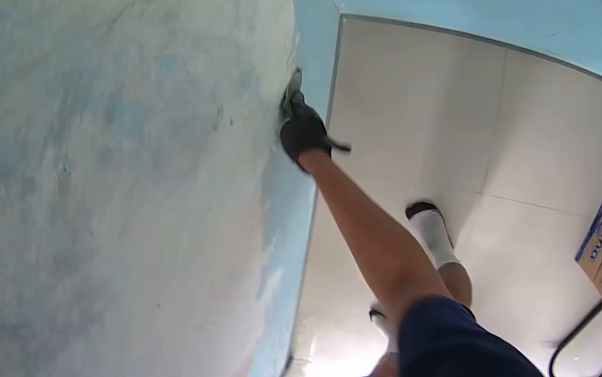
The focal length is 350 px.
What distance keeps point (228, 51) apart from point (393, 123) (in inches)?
33.87

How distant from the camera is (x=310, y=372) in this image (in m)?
1.632

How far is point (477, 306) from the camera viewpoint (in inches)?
51.49

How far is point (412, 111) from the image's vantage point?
107.7cm

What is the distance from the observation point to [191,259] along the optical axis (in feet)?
1.219

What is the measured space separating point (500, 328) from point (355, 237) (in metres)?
1.331

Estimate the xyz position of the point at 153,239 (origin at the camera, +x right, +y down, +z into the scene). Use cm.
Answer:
(-12.8, 4.6, 28.8)

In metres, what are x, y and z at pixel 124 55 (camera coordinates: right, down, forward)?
(-0.114, -0.089, 0.199)

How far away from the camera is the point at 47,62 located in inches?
5.49

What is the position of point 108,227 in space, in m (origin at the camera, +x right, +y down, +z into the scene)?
(-0.136, 0.028, 0.222)

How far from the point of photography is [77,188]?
184 mm

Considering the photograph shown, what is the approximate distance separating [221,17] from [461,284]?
2.915 ft

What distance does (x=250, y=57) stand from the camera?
40.8 cm

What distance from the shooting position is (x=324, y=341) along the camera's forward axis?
1661mm

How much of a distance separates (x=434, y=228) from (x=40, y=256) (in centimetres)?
121.0

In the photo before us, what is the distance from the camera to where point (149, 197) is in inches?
10.63
